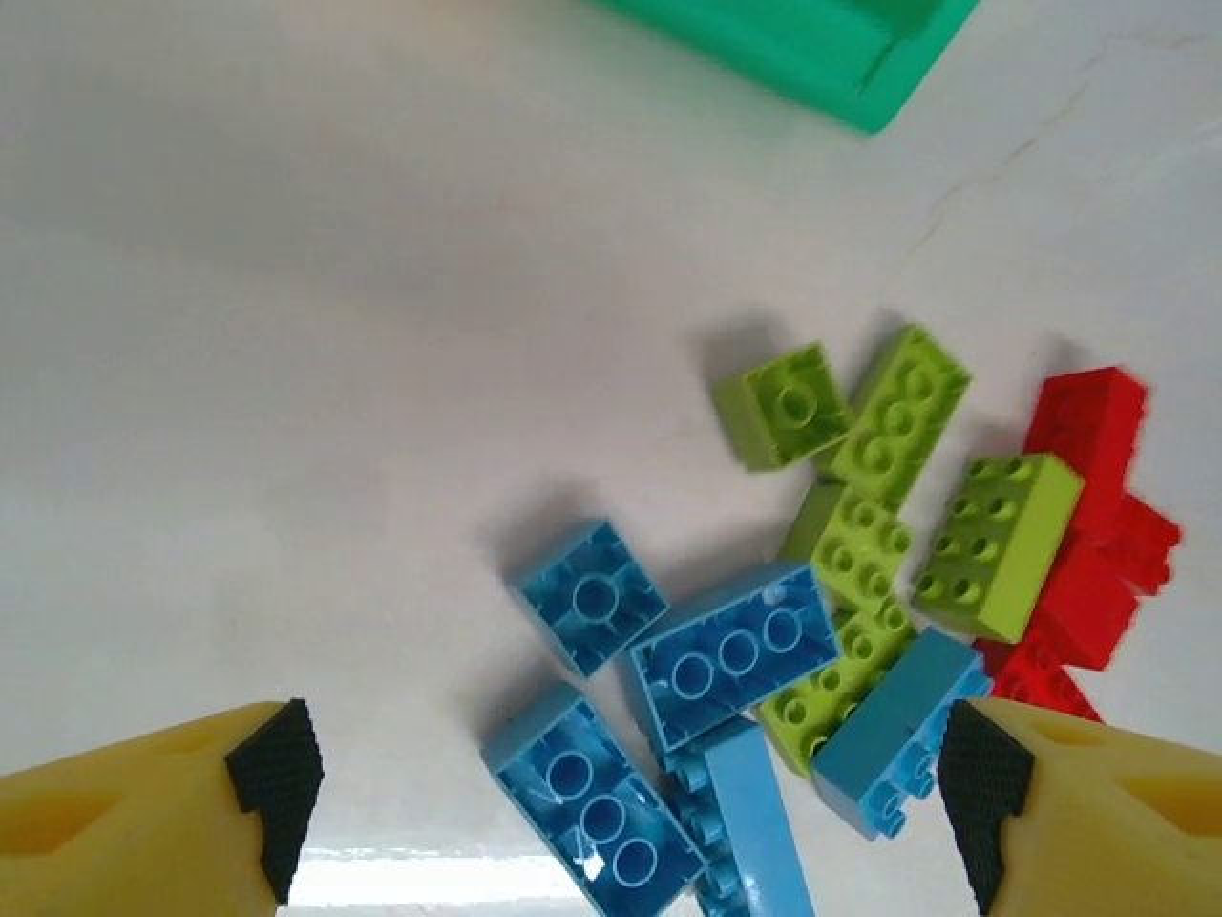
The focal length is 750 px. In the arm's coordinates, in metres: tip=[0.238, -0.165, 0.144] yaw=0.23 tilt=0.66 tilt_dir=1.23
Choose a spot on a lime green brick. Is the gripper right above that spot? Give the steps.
Lime green brick: pixel (982, 577)
Where the gripper would land: (448, 622)
Error right in the picture ≈ 0.170 m
Error up in the picture ≈ 0.008 m
Picture right, in the arm's axes = (cos(yaw), sin(yaw)) = (cos(0.23), sin(0.23)) = (0.974, 0.228)
Picture up, in the arm's axes = (-sin(yaw), cos(yaw)) = (-0.228, 0.974)
Move = error right × picture right + error up × picture up = 0.170 × (0.974, 0.228) + 0.008 × (-0.228, 0.974) = (0.164, 0.047) m
New position = tip + move = (0.238, -0.165) + (0.164, 0.047) = (0.402, -0.118) m
Distance to move = √(0.164² + 0.047²) = 0.171 m
Lined up (within 0.02 m)? 0.171 ≥ 0.02, so no
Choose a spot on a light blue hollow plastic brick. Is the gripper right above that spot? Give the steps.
Light blue hollow plastic brick: pixel (558, 763)
Where the gripper would land: (448, 622)
Error right in the picture ≈ 0.027 m
Error up in the picture ≈ -0.037 m
Picture right, in the arm's axes = (cos(yaw), sin(yaw)) = (cos(0.23), sin(0.23)) = (0.974, 0.228)
Picture up, in the arm's axes = (-sin(yaw), cos(yaw)) = (-0.228, 0.974)
Move = error right × picture right + error up × picture up = 0.027 × (0.974, 0.228) + (-0.037) × (-0.228, 0.974) = (0.035, -0.030) m
New position = tip + move = (0.238, -0.165) + (0.035, -0.030) = (0.273, -0.195) m
Distance to move = √(0.035² + (-0.030)²) = 0.046 m
Lined up (within 0.02 m)? 0.046 ≥ 0.02, so no
